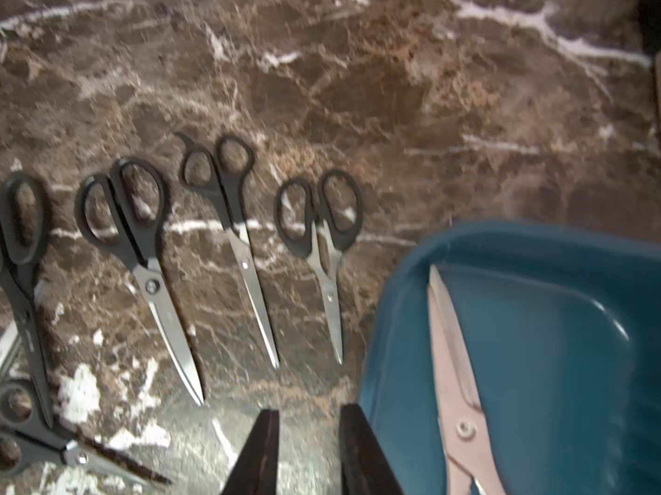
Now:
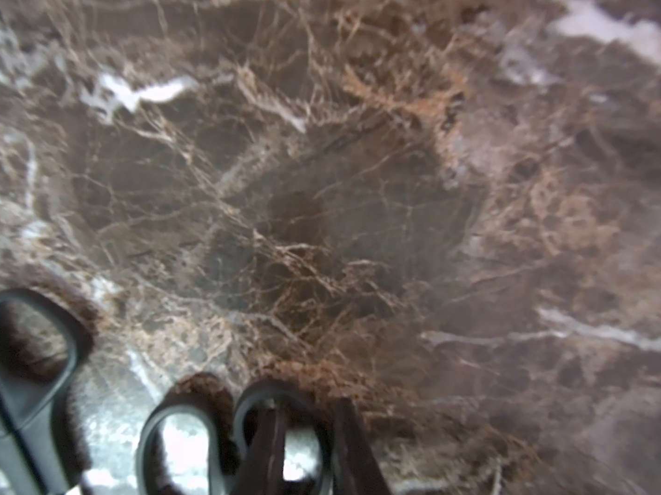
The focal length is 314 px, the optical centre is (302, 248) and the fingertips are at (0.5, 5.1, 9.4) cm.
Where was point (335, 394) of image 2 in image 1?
[363, 181]
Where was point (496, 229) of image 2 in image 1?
[437, 100]
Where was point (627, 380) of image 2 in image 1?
[516, 169]
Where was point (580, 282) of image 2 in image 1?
[483, 121]
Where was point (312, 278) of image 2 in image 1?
[351, 128]
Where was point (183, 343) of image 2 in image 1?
[293, 160]
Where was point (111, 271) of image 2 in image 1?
[264, 130]
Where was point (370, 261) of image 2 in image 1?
[377, 118]
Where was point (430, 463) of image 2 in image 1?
[413, 215]
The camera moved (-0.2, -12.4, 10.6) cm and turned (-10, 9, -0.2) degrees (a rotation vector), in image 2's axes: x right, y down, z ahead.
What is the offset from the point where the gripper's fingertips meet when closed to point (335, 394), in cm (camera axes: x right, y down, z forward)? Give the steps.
In image 1: (363, 181)
Lens distortion: small
Without the rotation = (363, 181) rotated by (10, -9, 0.2) degrees = (315, 123)
Parallax in y = 123 − 394 = -271 px
Pixels from centre = 123 − 248 = -125 px
Depth = (focal length × move down − pixels from centre × move ahead) ÷ parallax = (314 × (-12.4) − (-125) × 10.6) ÷ (-271) = (-3893.6 − (-1325)) ÷ (-271) = -2568.6 ÷ (-271) = 9.5 cm
Right of the camera ≈ 1.0 cm
Down from the camera ≈ 4.1 cm
From the fingertips = (right, down, depth) − fingertips = (1.0, 4.1, 9.5) − (0.5, 5.1, 9.4) = (0.5, -1.0, 0.1) cm
Would closing now pinch that exact spot? yes
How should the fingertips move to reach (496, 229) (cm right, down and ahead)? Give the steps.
In image 1: (437, 100)
Lens distortion: small, but non-square pixels can throw off triangulation
Depth by eye ≈ 9.8 cm
Right of the camera = (x − centre x) × depth ÷ focal length = (496 − 302) × 9.8 ÷ 314 = 6.1 cm
Down from the camera = (y − centre y) × depth ÷ focal length = (229 − 248) × 9.8 ÷ 314 = -0.6 cm
From the fingertips = (right, down, depth) − fingertips = (6.1, -0.6, 9.8) − (0.5, 5.1, 9.4) = (5.6, -5.7, 0.4) cm
Would closing now pinch that exact spot? no
